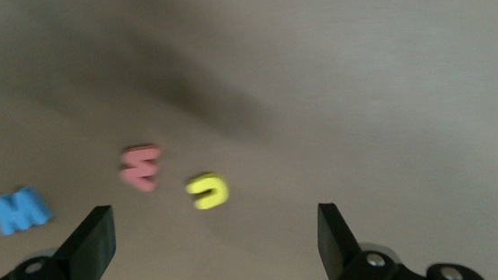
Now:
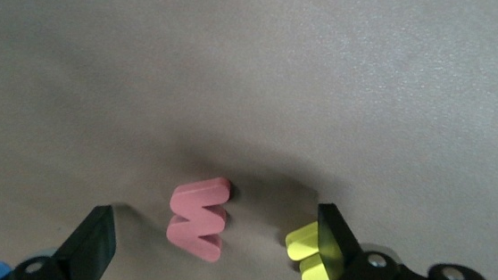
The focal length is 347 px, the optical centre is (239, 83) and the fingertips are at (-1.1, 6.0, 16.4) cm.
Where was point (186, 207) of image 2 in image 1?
[133, 159]
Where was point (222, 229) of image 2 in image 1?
[154, 173]
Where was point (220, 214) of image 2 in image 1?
[153, 164]
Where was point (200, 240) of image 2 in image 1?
[140, 179]
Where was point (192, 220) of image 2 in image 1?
[136, 167]
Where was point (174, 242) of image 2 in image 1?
[124, 180]
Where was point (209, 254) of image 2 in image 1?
[146, 187]
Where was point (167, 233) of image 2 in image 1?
[121, 173]
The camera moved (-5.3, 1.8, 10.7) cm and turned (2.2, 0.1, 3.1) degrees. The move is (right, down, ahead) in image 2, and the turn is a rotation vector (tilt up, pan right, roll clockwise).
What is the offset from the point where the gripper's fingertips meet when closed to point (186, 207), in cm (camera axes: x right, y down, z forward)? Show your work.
Same point in image 1: (133, 159)
Lens distortion: small
Corrected for the turn = (133, 159) rotated by (-2.2, -0.1, -3.1) degrees = (136, 179)
Parallax in x = 136 - 186 = -50 px
Pixels from centre = 136 - 239 = -103 px
Depth = (focal length × move right - pixels from centre × move ahead) / parallax = (347 × (-5.3) - (-103) × 10.7) / (-50) = (-1839.1 - (-1102.1)) / (-50) = -737 / (-50) = 14.7 cm
Right of the camera = (x - centre x) × depth / focal length = (186 - 239) × 14.7 / 347 = -2.2 cm
Down from the camera = (y - centre y) × depth / focal length = (207 - 83) × 14.7 / 347 = 5.3 cm
From the fingertips = (right, down, depth) - fingertips = (-2.2, 5.3, 14.7) - (-1.1, 6.0, 16.4) = (-1.1, -0.7, -1.7) cm
Between the fingers? yes
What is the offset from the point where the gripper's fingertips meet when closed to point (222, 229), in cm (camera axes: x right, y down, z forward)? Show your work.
Same point in image 1: (154, 173)
Lens distortion: small
Corrected for the turn = (154, 173) rotated by (-2.2, -0.1, -3.1) degrees = (158, 192)
Parallax in x = 158 - 222 = -64 px
Pixels from centre = 158 - 239 = -81 px
Depth = (focal length × move right - pixels from centre × move ahead) / parallax = (347 × (-5.3) - (-81) × 10.7) / (-64) = (-1839.1 - (-866.7)) / (-64) = -972.4 / (-64) = 15.2 cm
Right of the camera = (x - centre x) × depth / focal length = (222 - 239) × 15.2 / 347 = -0.7 cm
Down from the camera = (y - centre y) × depth / focal length = (229 - 83) × 15.2 / 347 = 6.4 cm
From the fingertips = (right, down, depth) - fingertips = (-0.7, 6.4, 15.2) - (-1.1, 6.0, 16.4) = (0.4, 0.4, -1.2) cm
Between the fingers? yes
